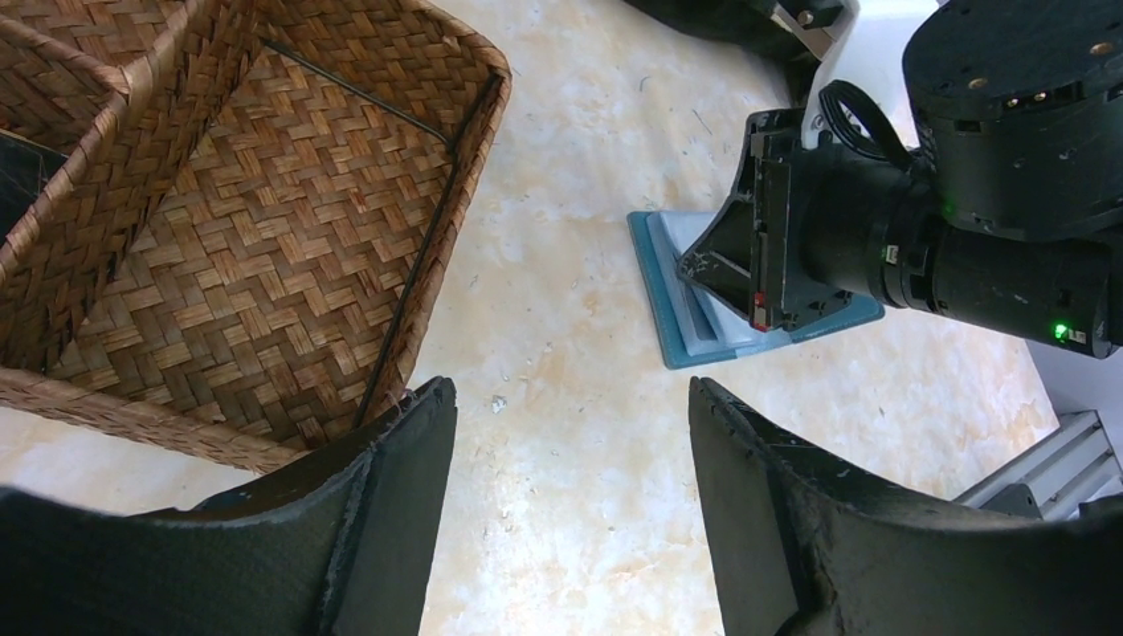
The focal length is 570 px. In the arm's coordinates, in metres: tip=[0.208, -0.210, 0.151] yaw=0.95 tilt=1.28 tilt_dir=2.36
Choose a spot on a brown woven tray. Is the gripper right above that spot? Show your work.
Brown woven tray: pixel (266, 298)
Going straight down, the gripper lands at: (429, 456)
Offset right in the image ≈ -0.079 m
Offset up in the image ≈ 0.061 m
Image right, in the arm's axes = (cos(yaw), sin(yaw)) = (cos(0.95), sin(0.95)) = (0.582, 0.813)
Image up, in the arm's axes = (-sin(yaw), cos(yaw)) = (-0.813, 0.582)
Move = offset right × image right + offset up × image up = -0.079 × (0.582, 0.813) + 0.061 × (-0.813, 0.582) = (-0.096, -0.029) m
Goal = tip + move = (0.208, -0.210) + (-0.096, -0.029) = (0.112, -0.239) m
Distance to move = √((-0.096)² + (-0.029)²) = 0.100 m
Lined up (within 0.02 m)? 0.100 ≥ 0.02, so no
